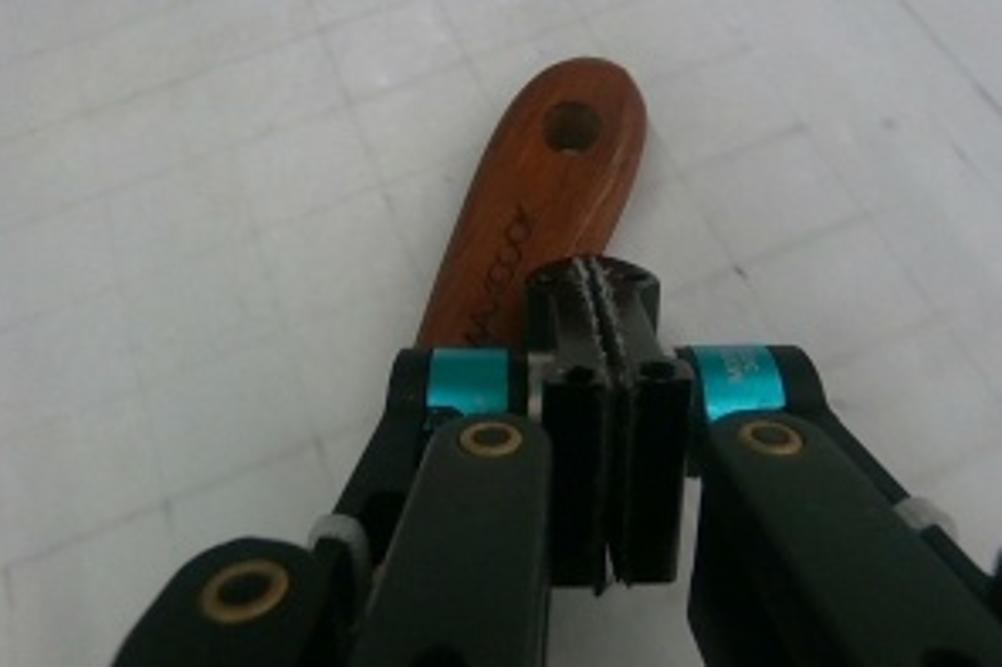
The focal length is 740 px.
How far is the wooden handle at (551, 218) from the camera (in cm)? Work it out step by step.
Physical size ≈ 2.0 cm
Edges: (470, 186), (602, 239)
Size in pixels = √((602 - 470)² + (239 - 186)²) = 142 px
Distance = focal length × physical size / size in pixels = 740 × 2.0 / 142 = 10.4 cm
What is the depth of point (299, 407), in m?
0.112
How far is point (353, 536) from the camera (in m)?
0.066
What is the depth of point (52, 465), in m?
0.112
